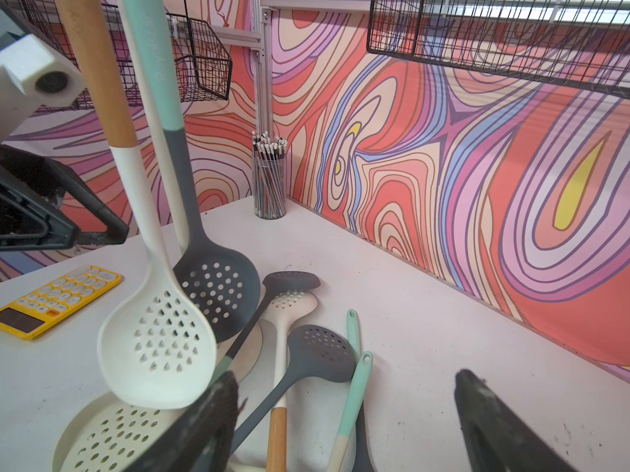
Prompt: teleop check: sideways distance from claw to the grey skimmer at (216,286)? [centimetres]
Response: left: 15

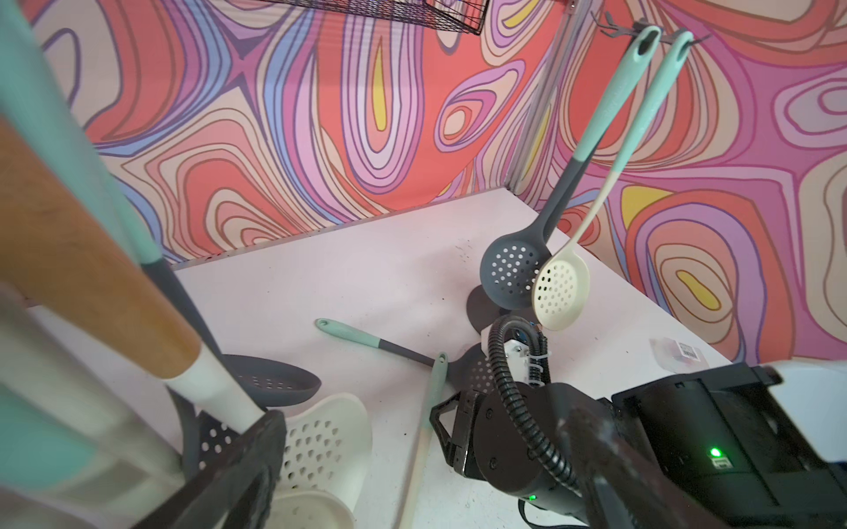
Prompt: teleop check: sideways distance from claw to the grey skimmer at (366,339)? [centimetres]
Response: left: 9

